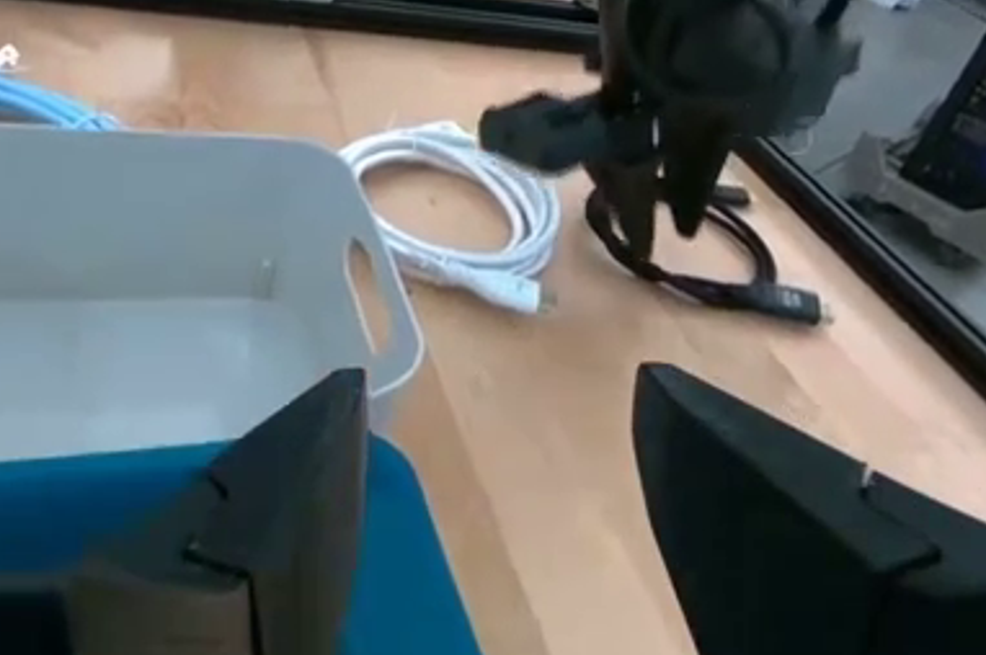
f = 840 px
### hey, quick one: if someone slid the white bin seen at [37, 290] over to the teal bin seen at [3, 517], would it be getting closer to the camera or farther from it?
Closer.

### Horizontal centring check: should the teal bin seen at [3, 517] move left or right, with the camera held still?
Right.

### The white bin seen at [37, 290] left of the jaws? Write 1 for yes and 0 for no.
1

